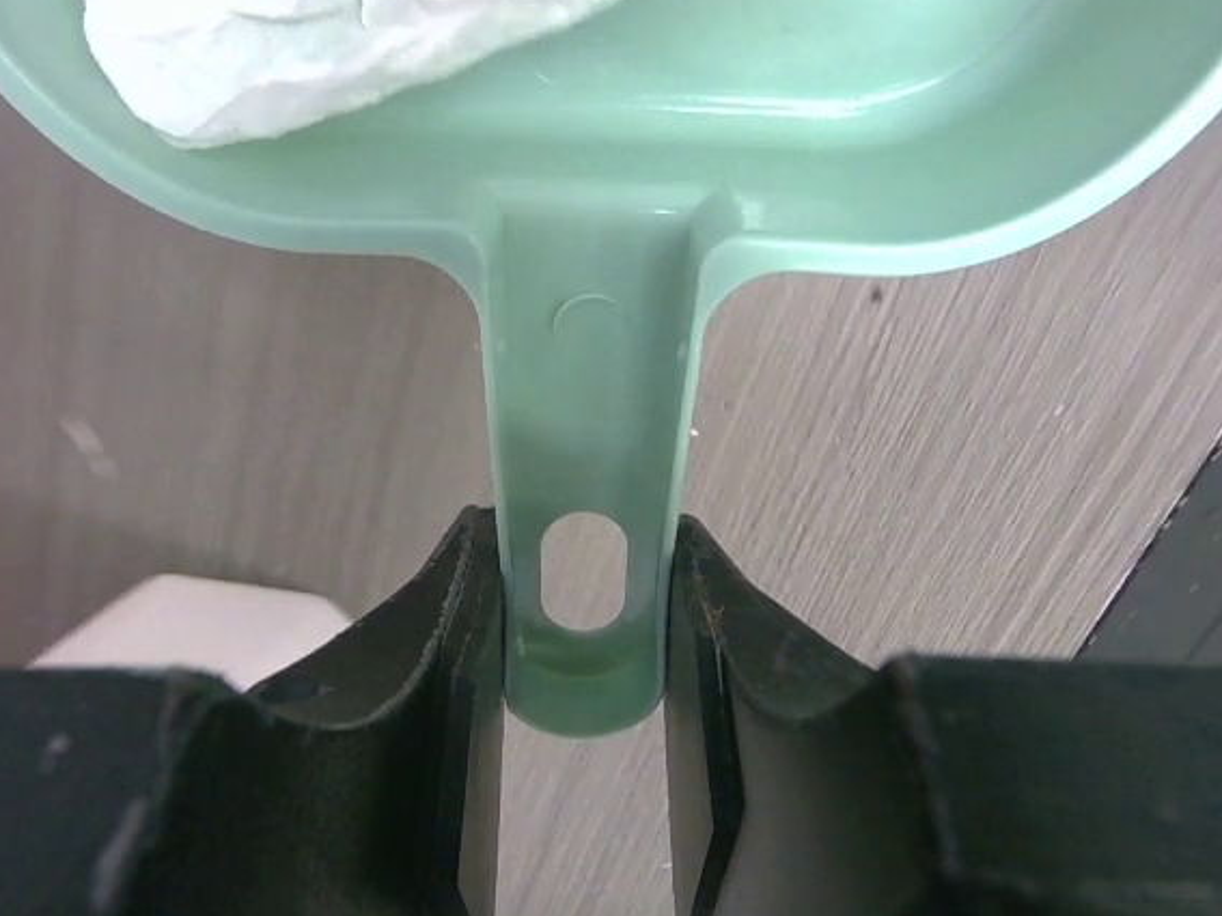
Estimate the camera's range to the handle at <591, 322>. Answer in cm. 10.0 centimeters from the camera.
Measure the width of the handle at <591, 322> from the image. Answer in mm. 25 millimeters wide.
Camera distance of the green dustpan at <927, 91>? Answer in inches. It's 4.1 inches away.
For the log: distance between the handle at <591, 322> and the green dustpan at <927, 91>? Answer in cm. About 5.2 centimeters.
